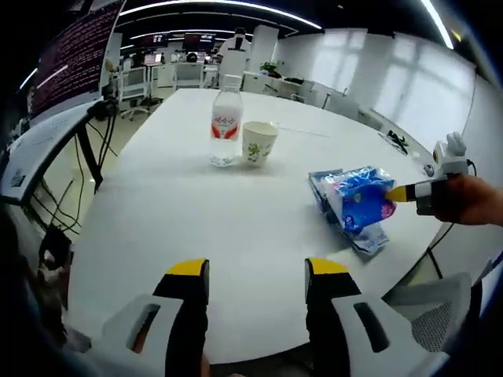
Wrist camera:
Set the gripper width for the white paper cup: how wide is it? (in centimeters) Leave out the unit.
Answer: 6.0
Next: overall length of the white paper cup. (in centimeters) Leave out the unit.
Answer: 9.3
